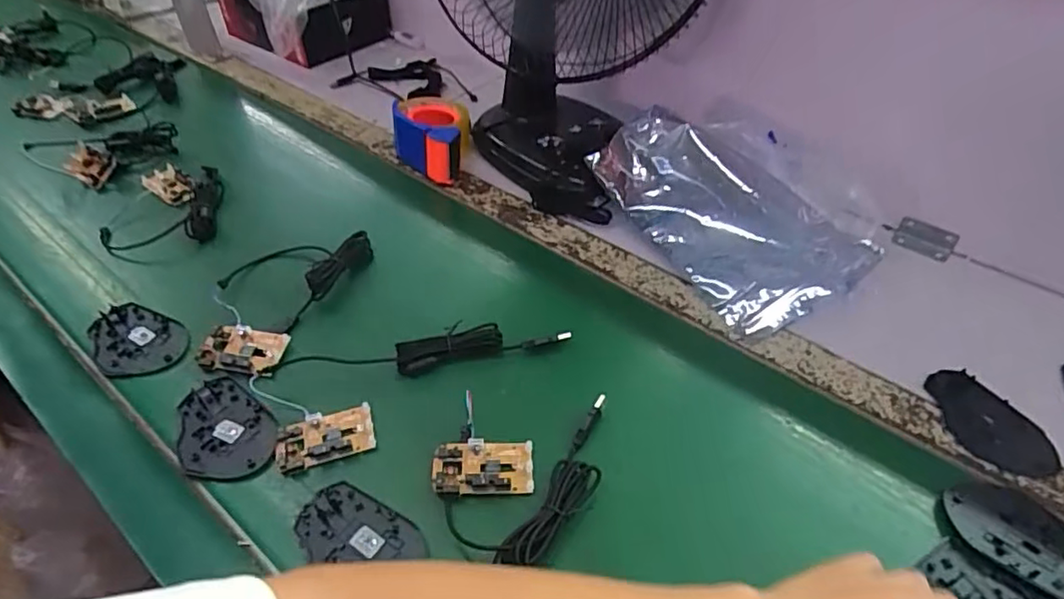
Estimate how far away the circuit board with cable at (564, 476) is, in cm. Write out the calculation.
Edges: (467, 390), (468, 548)
True span ≈ 12.3 cm
Span in pixels = √((468 − 467)² + (548 − 390)²) = 158 px
Focal length ≈ 610 px
Distance = focal length × true span ÷ span in pixels = 610 × 12.3 ÷ 158 = 47.5 cm
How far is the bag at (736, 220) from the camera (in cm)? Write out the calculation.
Edges: (654, 106), (835, 299)
True span ≈ 29.4 cm
Span in pixels = √((835 − 654)² + (299 − 106)²) = 265 px
Distance = focal length × true span ÷ span in pixels = 610 × 29.4 ÷ 265 = 67.7 cm
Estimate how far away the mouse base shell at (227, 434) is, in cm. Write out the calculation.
Edges: (227, 376), (227, 481)
True span ≈ 8.8 cm
Span in pixels = 481 − 376 = 105 px
Distance = focal length × true span ÷ span in pixels = 610 × 8.8 ÷ 105 = 51.1 cm
